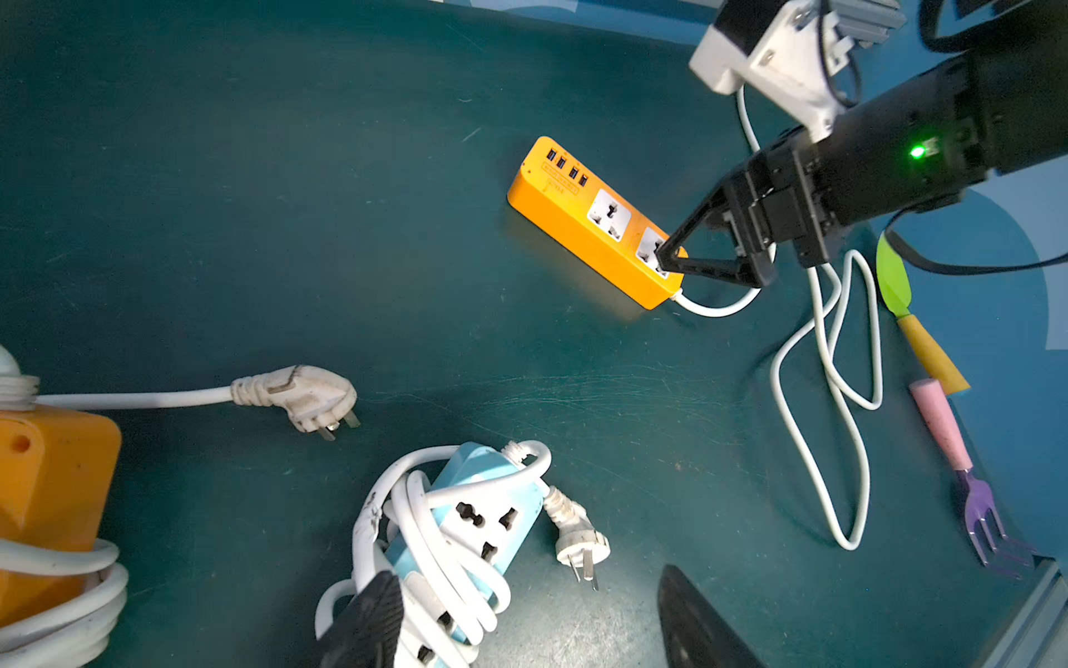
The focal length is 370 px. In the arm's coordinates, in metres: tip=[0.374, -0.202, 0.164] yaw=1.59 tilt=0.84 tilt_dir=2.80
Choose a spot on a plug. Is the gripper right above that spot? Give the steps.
Plug: pixel (313, 393)
Going straight down, the gripper lands at: (458, 533)
Gap right in the picture ~ -0.072 m
Gap up in the picture ~ 0.061 m
Picture right, in the arm's axes = (cos(yaw), sin(yaw)) = (cos(1.59), sin(1.59)) = (-0.019, 1.000)
Picture up, in the arm's axes = (-sin(yaw), cos(yaw)) = (-1.000, -0.019)
Move = gap right * picture right + gap up * picture up = -0.072 * (-0.019, 1.000) + 0.061 * (-1.000, -0.019) = (-0.060, -0.073) m
Target = tip + move = (0.374, -0.202) + (-0.060, -0.073) = (0.314, -0.275) m
Length of the move = sqrt((-0.060)**2 + (-0.073)**2) = 0.094 m
Lined up (within 0.02 m)? 0.094 >= 0.02, so no
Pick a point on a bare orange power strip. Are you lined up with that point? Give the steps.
Bare orange power strip: pixel (569, 202)
Going straight down, the gripper lands at: (458, 533)
Gap right in the picture ~ 0.077 m
Gap up in the picture ~ 0.209 m
Picture right, in the arm's axes = (cos(yaw), sin(yaw)) = (cos(1.59), sin(1.59)) = (-0.019, 1.000)
Picture up, in the arm's axes = (-sin(yaw), cos(yaw)) = (-1.000, -0.019)
Move = gap right * picture right + gap up * picture up = 0.077 * (-0.019, 1.000) + 0.209 * (-1.000, -0.019) = (-0.210, 0.073) m
Target = tip + move = (0.374, -0.202) + (-0.210, 0.073) = (0.164, -0.129) m
Length of the move = sqrt((-0.210)**2 + 0.073**2) = 0.222 m
Lined up (within 0.02 m)? 0.222 >= 0.02, so no
